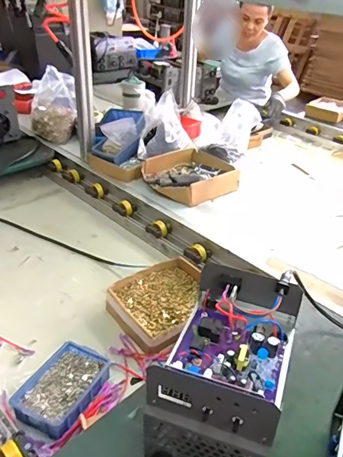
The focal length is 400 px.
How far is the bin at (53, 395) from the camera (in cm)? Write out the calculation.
Edges: (95, 351), (27, 425)
Physical size ≈ 17.3 cm
Size in pixels = √((95 - 27)² + (425 - 351)²) = 100 px
Distance = focal length · physical size / size in pixels = 400 · 17.3 / 100 = 69.2 cm
